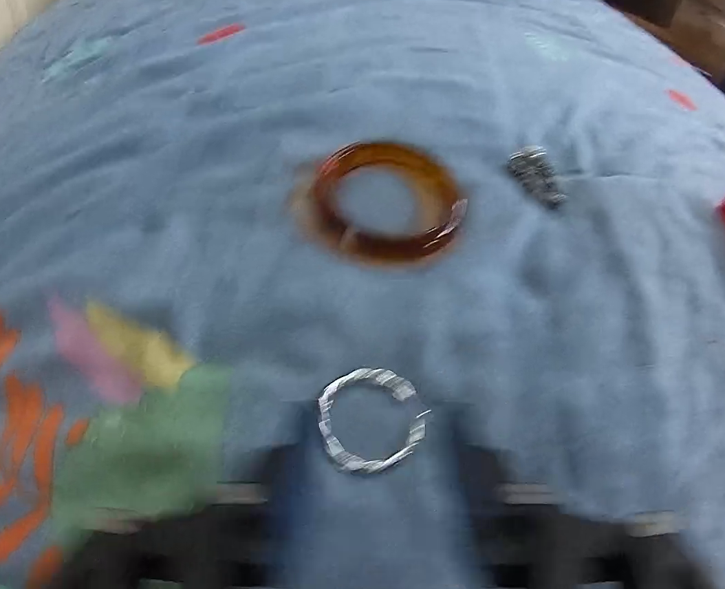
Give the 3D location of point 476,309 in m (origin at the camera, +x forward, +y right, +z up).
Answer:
(0.182, 0.050, -0.006)

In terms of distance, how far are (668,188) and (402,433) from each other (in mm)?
262

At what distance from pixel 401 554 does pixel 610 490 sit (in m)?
0.088

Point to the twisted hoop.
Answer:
(366, 421)

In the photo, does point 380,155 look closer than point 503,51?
Yes

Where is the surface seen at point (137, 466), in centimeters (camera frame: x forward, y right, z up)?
(13.3, -8.5, -6.4)

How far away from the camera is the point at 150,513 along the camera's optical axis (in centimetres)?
12.4

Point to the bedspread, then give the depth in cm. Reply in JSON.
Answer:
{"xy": [371, 110], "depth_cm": 25.2}

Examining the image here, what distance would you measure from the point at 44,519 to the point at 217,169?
19.2 cm

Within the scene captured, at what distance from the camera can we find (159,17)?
0.385 metres

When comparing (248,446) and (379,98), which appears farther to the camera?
(379,98)

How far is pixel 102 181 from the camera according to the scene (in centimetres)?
20.8

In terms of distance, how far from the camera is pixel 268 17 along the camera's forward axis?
363 mm

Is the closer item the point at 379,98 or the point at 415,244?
the point at 415,244

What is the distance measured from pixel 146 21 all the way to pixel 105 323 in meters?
0.428

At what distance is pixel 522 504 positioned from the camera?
6.7cm

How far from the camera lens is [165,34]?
34.4 centimetres

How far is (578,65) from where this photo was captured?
1.231 ft

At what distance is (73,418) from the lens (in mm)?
140
